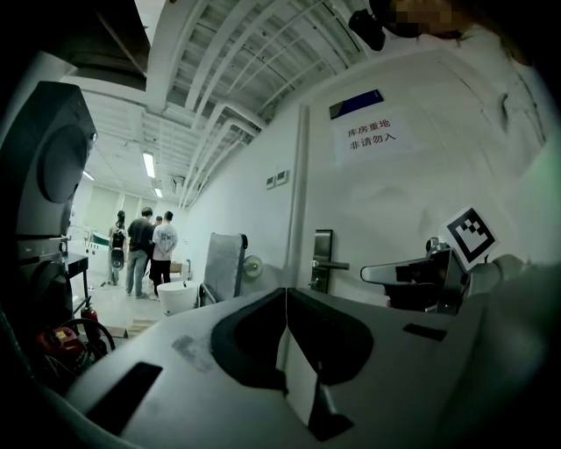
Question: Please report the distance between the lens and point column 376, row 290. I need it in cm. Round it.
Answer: ~33 cm

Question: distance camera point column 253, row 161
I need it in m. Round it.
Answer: ~1.15 m

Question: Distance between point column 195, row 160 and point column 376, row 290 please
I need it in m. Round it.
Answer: ~2.46 m

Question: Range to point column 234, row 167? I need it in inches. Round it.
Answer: ~60 in

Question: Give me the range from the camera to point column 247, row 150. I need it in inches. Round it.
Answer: ~53 in

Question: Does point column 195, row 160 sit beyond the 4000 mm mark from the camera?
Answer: no

